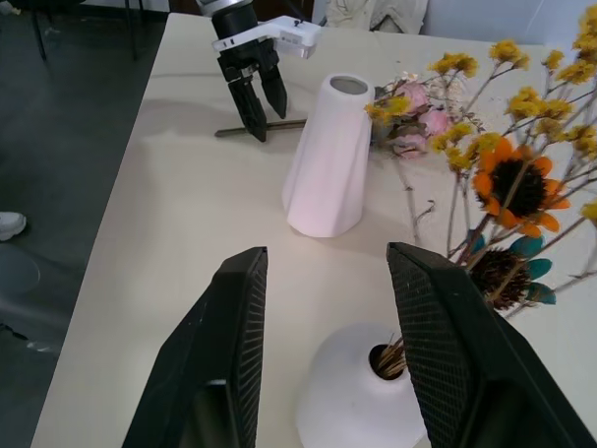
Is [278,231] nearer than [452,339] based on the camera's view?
No

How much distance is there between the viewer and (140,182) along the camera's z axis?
1.324ft

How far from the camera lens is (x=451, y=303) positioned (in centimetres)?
6.8

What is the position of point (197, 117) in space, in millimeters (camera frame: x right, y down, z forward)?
(-126, -133, 489)

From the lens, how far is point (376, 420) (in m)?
0.19

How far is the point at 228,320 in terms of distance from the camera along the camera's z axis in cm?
6.6

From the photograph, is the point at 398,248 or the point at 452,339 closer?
the point at 452,339

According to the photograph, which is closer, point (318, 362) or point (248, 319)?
point (248, 319)

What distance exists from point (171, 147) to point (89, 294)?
19.9 centimetres

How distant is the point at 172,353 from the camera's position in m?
0.06

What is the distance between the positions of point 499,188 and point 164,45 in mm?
615

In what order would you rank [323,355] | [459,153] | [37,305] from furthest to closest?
1. [37,305]
2. [323,355]
3. [459,153]

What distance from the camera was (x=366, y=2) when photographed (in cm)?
112.2

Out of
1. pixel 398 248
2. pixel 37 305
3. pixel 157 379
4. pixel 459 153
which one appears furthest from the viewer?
pixel 37 305

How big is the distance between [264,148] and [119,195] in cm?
16.7

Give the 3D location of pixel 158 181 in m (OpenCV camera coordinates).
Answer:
(-0.145, -0.044, 0.406)

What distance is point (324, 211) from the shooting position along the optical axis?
13.93 inches

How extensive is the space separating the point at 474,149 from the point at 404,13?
1.20 metres

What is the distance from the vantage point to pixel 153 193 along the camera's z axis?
39.5 cm

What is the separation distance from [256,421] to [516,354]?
50 mm

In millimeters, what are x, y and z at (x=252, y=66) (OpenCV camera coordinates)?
(-50, -172, 425)

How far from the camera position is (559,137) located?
145 millimetres

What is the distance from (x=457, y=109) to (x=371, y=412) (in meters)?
0.51
